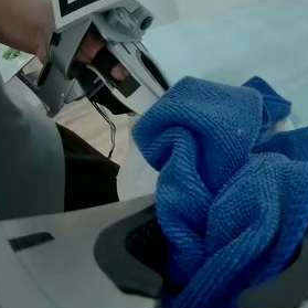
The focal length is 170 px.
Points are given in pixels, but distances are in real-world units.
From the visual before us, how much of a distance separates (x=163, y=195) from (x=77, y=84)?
147mm

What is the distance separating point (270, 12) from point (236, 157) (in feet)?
1.478

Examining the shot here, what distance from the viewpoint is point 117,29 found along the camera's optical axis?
120 millimetres

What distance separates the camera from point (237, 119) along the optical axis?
0.237ft

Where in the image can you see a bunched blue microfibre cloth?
(225,186)

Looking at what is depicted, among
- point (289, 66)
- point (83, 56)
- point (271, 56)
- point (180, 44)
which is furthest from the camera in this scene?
point (180, 44)

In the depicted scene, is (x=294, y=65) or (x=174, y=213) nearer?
(x=174, y=213)

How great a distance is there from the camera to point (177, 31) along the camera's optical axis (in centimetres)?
34.9

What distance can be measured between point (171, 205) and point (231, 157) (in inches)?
1.34

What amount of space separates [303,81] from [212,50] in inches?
6.90

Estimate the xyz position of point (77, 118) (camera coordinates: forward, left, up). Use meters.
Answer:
(1.663, 0.750, 0.305)

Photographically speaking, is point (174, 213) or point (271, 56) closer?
point (174, 213)

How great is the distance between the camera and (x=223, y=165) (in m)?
0.073

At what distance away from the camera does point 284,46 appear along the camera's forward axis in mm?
176

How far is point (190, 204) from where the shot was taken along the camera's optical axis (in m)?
0.074

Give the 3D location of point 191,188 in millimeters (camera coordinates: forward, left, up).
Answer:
(74, -16, -15)

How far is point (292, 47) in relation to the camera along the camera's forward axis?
0.166 meters

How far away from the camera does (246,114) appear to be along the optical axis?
0.241 ft
